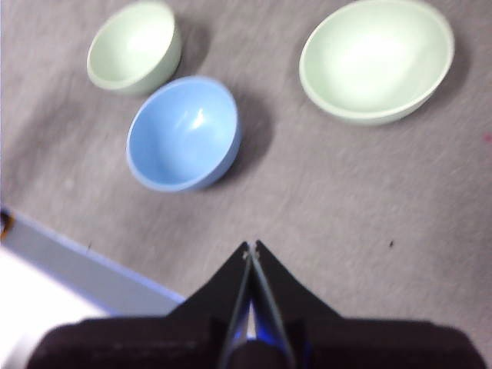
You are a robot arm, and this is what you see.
<question>if the hand moves 200 mm straight ahead, does it still fall short of the blue bowl at [183, 141]</question>
<answer>yes</answer>
